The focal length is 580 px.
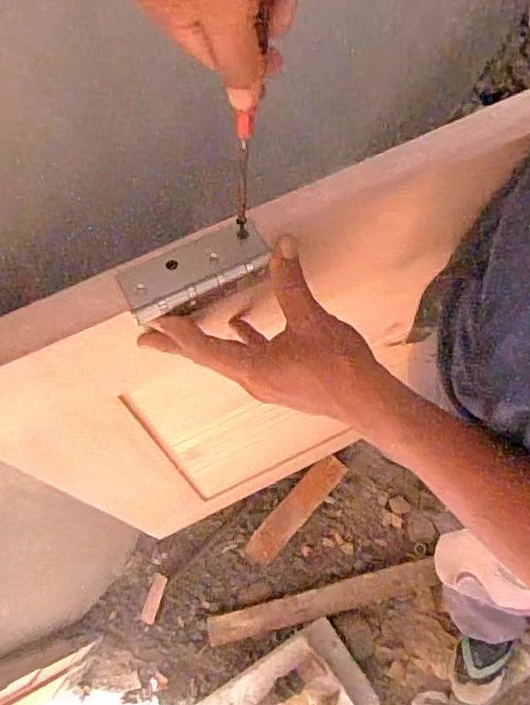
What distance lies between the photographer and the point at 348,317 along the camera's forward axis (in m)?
0.56

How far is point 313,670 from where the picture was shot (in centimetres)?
94.4

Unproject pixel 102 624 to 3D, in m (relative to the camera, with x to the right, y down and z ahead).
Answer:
(-0.313, 0.526, 1.061)

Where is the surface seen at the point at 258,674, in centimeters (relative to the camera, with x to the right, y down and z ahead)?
(-1.3, 56.9, 95.0)

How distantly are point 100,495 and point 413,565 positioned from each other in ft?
2.36

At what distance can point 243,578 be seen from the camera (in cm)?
114.2

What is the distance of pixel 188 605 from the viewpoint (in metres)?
1.12

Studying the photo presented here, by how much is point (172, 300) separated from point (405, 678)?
1038 mm

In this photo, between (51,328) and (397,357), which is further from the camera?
(397,357)

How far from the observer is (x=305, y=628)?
3.612 feet

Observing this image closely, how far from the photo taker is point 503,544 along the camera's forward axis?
32.8 centimetres

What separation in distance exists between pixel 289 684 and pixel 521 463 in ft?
2.58

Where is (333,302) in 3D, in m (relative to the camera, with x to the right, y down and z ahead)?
(0.066, -0.044, 0.562)

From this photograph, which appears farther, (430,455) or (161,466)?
(161,466)

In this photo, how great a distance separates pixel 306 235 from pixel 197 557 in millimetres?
820

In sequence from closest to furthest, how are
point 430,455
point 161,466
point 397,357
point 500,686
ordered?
point 430,455, point 397,357, point 161,466, point 500,686

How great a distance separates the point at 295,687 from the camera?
3.044ft

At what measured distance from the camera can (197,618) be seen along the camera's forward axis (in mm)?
1108

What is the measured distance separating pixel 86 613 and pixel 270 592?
1.179ft

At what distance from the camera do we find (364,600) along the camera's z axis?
3.728 ft

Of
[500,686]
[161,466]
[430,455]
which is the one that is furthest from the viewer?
[500,686]

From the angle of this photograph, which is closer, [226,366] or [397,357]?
[226,366]

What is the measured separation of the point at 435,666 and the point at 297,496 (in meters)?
0.45
